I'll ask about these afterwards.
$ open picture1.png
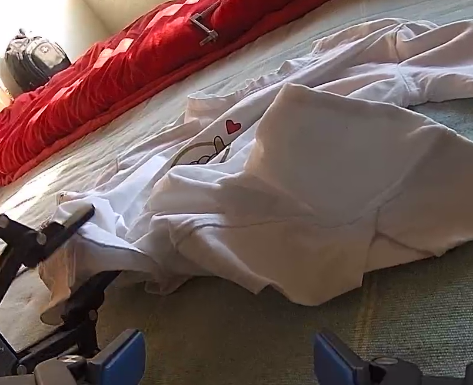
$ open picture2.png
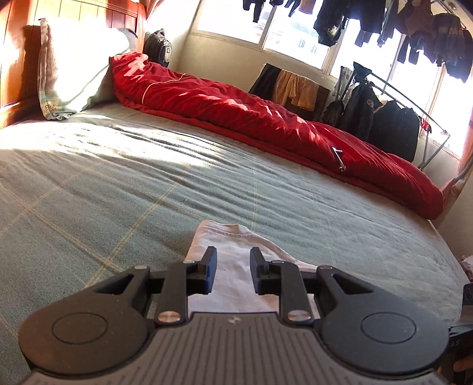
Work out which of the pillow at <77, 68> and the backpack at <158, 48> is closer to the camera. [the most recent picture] pillow
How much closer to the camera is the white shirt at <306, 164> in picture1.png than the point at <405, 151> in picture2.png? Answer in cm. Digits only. 127.1
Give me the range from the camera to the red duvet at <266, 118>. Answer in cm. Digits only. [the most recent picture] 76.8
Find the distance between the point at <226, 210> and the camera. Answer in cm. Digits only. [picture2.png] 38.9
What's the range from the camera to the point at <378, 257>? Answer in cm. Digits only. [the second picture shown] 40.8
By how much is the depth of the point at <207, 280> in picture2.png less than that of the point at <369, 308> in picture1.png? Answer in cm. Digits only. 10.6
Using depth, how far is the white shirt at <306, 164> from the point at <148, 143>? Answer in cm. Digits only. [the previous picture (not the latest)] 39.8
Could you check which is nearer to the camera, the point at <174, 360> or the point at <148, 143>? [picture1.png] point at <174, 360>
